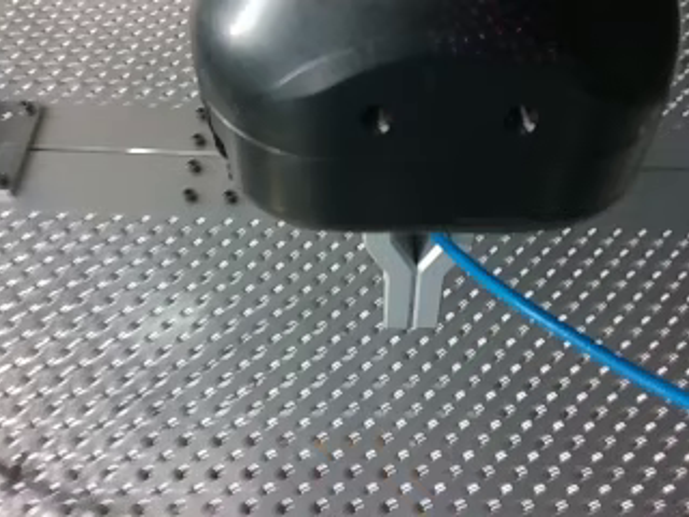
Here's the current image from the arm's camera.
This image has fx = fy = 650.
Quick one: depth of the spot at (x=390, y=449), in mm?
Depth: 395 millimetres.
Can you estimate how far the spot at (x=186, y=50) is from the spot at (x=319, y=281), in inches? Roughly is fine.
That's roughly 11 inches.
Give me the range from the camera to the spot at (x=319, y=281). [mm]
470 millimetres from the camera.
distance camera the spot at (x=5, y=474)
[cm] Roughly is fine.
Somewhere near 38 centimetres.
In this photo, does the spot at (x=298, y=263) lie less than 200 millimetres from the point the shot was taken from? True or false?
False.
